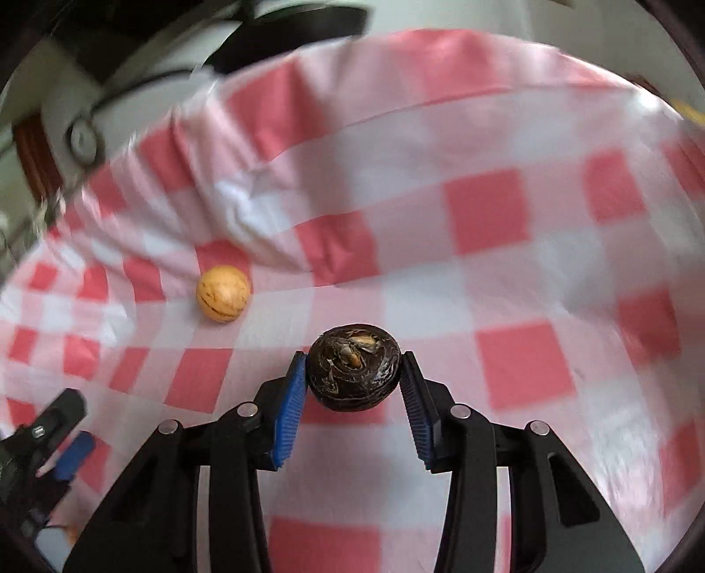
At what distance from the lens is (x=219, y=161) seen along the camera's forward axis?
0.147m

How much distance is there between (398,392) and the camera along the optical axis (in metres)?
0.131

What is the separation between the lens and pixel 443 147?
5.37 inches

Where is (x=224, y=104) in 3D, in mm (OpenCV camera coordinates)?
(-80, -116, 124)

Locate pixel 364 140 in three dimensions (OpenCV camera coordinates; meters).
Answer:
(0.006, -0.087, 0.138)

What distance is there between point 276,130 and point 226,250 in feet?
0.362

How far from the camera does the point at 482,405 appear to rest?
0.374ft

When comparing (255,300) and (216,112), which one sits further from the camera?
(255,300)

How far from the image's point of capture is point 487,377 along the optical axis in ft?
0.406

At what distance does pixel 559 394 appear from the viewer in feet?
0.338

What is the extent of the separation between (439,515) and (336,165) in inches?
7.51

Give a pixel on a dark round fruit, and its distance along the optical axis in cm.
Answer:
[353, 366], 10.7 cm

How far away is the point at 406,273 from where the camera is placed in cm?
18.1

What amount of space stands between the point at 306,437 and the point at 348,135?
6.47 inches

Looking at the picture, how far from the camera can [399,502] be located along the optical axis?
9.0 centimetres

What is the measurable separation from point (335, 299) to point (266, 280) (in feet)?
0.217

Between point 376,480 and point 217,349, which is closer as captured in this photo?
point 376,480

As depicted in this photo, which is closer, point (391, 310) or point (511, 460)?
point (511, 460)
